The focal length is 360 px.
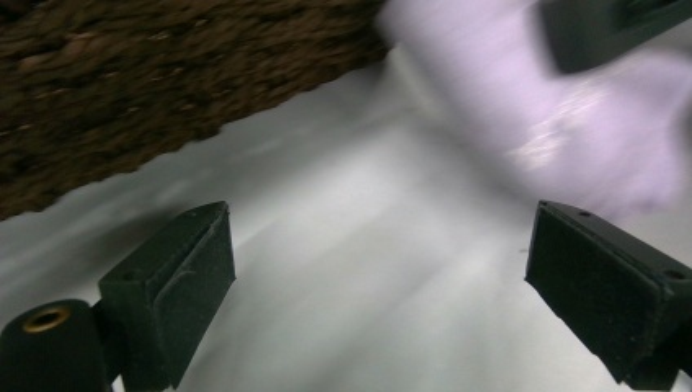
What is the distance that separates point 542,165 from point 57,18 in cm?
12.6

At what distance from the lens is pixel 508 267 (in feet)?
0.418

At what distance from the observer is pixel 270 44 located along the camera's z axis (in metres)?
0.105

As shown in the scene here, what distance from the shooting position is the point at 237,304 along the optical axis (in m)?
0.108

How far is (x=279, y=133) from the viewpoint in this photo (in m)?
0.130

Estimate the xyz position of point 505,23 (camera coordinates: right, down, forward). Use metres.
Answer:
(0.043, -0.047, 0.097)

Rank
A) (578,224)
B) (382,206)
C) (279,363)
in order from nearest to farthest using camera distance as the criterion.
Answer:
(578,224), (279,363), (382,206)

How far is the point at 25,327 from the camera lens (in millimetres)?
55

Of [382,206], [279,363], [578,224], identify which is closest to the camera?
[578,224]

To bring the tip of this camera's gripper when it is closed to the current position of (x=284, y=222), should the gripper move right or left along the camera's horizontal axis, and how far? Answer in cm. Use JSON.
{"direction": "left", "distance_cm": 3.0}

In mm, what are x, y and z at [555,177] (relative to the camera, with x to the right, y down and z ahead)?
(59, -5, 99)

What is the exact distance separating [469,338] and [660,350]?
60 millimetres

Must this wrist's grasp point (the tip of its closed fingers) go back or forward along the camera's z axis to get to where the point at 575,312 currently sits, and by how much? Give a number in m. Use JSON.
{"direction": "back", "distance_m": 0.035}

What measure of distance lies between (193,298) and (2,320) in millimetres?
68

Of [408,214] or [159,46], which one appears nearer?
[159,46]

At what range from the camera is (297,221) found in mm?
120

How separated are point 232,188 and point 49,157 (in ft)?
0.159

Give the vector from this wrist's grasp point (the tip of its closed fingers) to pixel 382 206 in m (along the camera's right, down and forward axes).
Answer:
(0.003, -0.004, 0.014)

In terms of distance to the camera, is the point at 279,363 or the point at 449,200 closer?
the point at 279,363

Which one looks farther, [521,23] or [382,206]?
[382,206]

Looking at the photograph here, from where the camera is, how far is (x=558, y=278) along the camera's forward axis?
0.083m

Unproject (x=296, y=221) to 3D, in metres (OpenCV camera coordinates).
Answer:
(-0.017, 0.009, 0.120)

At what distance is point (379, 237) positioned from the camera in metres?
0.123

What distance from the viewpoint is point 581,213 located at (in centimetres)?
8.4

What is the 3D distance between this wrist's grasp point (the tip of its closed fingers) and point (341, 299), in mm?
28

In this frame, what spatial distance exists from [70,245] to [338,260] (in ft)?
0.266

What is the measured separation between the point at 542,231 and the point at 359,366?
0.065 metres
